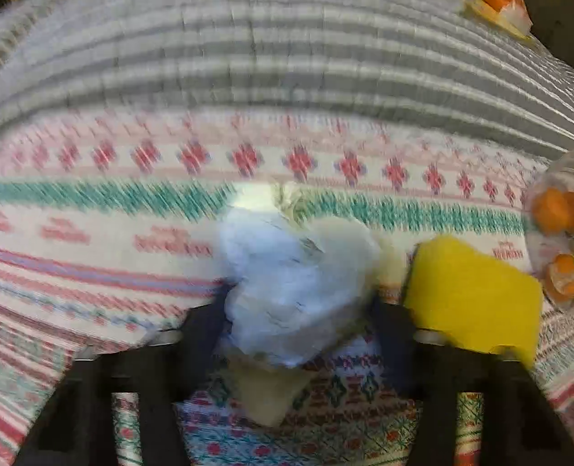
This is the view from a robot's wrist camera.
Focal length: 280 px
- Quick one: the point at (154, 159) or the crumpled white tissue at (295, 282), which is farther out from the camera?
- the point at (154, 159)
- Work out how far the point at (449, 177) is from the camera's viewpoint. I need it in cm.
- 16 cm
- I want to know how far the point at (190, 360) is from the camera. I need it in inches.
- 3 in
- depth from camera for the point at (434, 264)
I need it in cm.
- 11 cm
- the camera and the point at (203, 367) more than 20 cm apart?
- no
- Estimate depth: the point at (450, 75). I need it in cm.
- 16 cm
